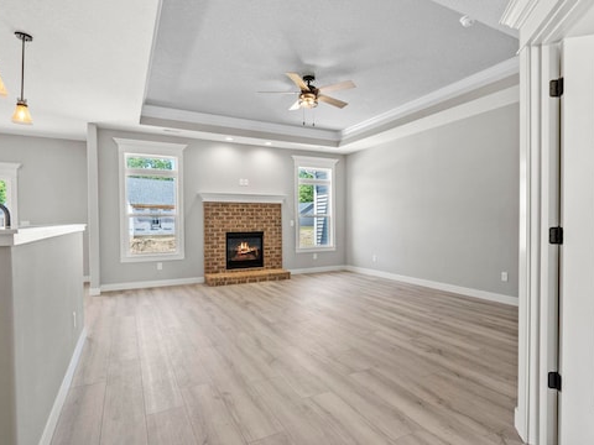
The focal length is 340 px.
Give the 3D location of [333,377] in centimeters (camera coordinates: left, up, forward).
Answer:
(-27, -113, 246)

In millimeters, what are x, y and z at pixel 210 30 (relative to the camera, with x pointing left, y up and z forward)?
(810, 1848, 3332)

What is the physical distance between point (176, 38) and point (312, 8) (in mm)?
1449

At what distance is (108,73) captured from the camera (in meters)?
3.61

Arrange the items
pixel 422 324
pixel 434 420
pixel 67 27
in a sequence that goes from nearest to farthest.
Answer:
pixel 434 420
pixel 67 27
pixel 422 324

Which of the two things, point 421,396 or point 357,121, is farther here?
point 357,121

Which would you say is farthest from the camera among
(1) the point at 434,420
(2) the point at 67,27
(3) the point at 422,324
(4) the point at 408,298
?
(4) the point at 408,298

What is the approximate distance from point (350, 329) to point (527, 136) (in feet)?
8.20

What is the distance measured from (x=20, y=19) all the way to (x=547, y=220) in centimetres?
375

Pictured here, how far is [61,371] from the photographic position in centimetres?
231

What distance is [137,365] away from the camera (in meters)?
2.82

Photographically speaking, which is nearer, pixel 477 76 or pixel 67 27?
pixel 67 27

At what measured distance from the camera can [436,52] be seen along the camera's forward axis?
12.0 ft

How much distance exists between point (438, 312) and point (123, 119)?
5.21 m

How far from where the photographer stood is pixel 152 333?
142 inches

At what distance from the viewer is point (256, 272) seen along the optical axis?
658 cm

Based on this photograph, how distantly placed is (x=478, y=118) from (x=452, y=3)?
3.10m

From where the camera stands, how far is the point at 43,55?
3.23m

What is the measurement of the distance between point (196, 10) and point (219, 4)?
23 centimetres

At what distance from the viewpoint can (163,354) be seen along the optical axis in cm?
303

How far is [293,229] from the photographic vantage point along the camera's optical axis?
732 centimetres

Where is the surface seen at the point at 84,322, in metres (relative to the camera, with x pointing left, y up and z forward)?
(2.32, -1.10, 3.94)

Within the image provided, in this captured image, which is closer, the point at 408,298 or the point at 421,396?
the point at 421,396
